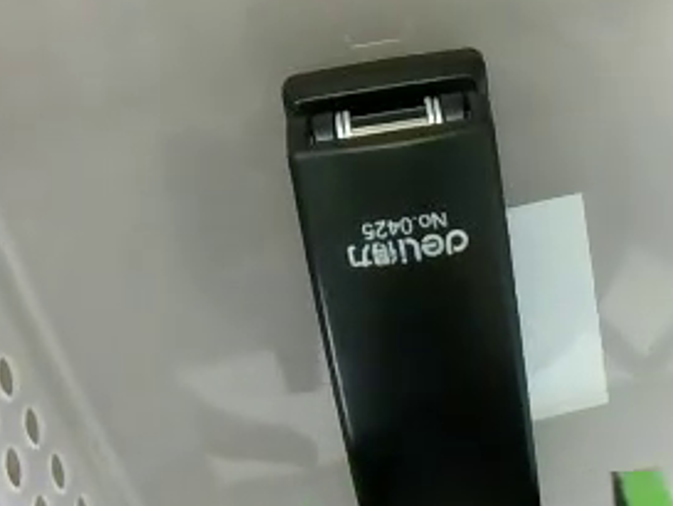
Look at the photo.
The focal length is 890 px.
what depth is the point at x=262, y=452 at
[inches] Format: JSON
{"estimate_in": 7}

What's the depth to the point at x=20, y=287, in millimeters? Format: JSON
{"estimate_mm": 164}

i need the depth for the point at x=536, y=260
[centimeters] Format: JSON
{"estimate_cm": 16}

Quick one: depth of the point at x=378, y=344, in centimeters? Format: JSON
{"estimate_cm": 12}

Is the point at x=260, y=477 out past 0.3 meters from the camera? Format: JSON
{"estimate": false}

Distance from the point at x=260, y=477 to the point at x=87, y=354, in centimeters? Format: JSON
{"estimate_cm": 5}

